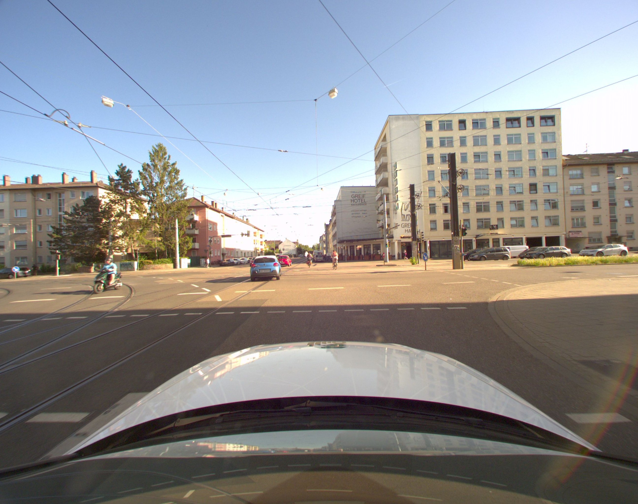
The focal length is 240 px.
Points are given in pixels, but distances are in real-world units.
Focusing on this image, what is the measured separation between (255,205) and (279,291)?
13632 millimetres

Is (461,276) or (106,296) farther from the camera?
(461,276)

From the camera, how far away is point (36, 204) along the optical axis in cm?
4215

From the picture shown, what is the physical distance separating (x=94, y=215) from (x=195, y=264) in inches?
632

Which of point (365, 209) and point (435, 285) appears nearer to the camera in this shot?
point (435, 285)

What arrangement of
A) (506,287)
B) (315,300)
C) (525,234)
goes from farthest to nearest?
(525,234)
(506,287)
(315,300)

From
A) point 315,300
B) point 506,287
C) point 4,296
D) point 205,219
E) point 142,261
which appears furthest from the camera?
point 205,219

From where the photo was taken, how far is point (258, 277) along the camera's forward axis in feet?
46.0

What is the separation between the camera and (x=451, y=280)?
1136 centimetres

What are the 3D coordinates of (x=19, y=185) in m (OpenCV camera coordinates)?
(-59.31, -12.62, 46.59)

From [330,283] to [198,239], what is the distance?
4474 centimetres

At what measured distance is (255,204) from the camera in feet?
68.3

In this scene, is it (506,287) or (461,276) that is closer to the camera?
(506,287)

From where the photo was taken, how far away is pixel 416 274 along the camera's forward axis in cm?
1418

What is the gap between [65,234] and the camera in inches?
1486

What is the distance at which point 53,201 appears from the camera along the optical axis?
138 ft

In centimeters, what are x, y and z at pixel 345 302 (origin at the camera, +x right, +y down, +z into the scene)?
(66, 153, 715)

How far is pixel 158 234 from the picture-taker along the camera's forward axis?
40.3m

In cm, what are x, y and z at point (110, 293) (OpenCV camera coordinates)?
(-943, 188, 1057)

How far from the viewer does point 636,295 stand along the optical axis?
637 centimetres

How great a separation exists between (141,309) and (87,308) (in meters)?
1.92

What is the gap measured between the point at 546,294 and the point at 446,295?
9.24 ft

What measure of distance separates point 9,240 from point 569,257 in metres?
76.6
